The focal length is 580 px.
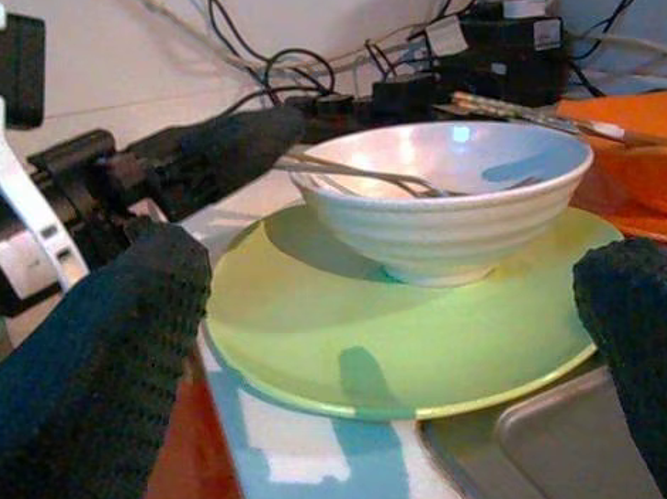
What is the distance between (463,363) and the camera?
0.748 ft

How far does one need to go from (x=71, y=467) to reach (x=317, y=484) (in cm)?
14.4

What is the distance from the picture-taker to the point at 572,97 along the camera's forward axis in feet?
2.104

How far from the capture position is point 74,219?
216 millimetres

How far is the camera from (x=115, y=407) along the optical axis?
0.070 metres

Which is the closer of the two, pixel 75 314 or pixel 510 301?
pixel 75 314

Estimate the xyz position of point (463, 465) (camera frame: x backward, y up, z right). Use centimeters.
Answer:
(-19.0, -7.1, 4.3)

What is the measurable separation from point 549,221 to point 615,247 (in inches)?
6.77

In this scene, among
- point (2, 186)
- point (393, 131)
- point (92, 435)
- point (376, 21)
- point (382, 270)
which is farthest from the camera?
point (376, 21)

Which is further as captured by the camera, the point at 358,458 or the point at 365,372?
the point at 365,372

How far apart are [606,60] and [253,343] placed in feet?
1.813

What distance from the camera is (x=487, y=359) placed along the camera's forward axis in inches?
8.97

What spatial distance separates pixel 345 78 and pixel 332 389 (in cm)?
62.7

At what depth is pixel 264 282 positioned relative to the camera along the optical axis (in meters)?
0.312

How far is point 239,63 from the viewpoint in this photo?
73.6 cm

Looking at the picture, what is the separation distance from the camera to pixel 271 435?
0.218m

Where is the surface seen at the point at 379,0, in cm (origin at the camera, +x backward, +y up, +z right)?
(-76.3, 34.4, 6.4)

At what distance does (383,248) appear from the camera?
26.3 cm

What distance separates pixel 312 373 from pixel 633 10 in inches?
21.67

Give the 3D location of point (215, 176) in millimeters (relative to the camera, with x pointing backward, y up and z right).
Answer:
(-220, 28, -45)

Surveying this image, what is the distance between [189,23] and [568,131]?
21.03 inches

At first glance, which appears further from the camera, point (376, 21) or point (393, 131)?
point (376, 21)

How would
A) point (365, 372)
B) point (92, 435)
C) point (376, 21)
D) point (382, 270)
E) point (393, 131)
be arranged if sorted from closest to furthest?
1. point (92, 435)
2. point (365, 372)
3. point (382, 270)
4. point (393, 131)
5. point (376, 21)
